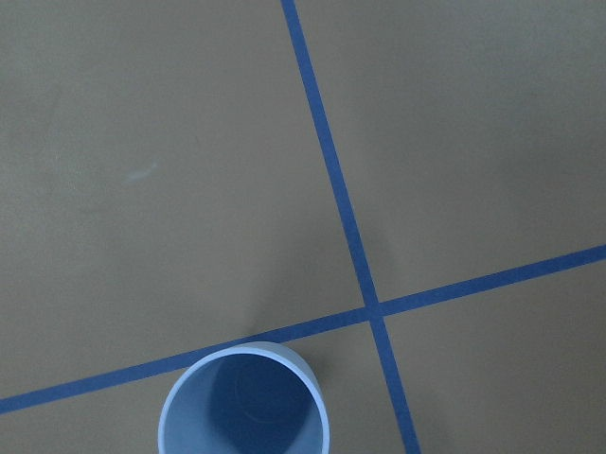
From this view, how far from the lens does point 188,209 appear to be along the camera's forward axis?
1.071ft

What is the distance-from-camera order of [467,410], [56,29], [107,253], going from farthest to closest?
[56,29]
[107,253]
[467,410]

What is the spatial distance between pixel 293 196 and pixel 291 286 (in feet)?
0.21

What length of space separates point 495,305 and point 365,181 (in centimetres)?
12.6

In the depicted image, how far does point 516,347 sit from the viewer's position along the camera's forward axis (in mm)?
302

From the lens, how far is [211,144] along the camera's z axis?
0.33m

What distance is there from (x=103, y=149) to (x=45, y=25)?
119 millimetres

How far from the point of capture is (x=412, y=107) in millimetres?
328

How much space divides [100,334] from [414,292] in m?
0.23

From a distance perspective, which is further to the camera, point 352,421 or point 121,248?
point 121,248

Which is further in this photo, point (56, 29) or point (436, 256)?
point (56, 29)

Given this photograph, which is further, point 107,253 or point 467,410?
point 107,253

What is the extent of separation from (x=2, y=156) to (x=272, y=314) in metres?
0.24

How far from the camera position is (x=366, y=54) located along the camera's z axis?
13.20 inches

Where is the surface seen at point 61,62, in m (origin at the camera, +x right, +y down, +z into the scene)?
(-0.192, -0.132, 0.348)

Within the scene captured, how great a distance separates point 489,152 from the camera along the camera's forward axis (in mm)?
321

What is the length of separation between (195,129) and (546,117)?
0.26 meters

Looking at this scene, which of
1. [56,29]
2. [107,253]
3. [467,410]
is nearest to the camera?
[467,410]

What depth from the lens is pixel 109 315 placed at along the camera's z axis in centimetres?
31.9

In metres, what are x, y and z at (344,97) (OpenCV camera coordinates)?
(0.031, -0.099, 0.332)

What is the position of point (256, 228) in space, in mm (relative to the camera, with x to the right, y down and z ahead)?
(-35, -1, 322)

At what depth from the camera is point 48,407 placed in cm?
31.3

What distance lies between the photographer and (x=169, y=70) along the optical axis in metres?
0.34
